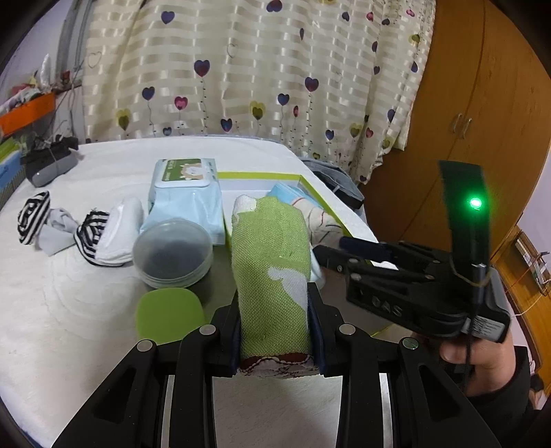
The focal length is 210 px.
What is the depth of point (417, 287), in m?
0.104
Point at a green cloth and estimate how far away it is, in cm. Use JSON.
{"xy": [270, 246], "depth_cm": 11.1}
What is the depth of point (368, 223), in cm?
110.9
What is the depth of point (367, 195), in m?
1.070
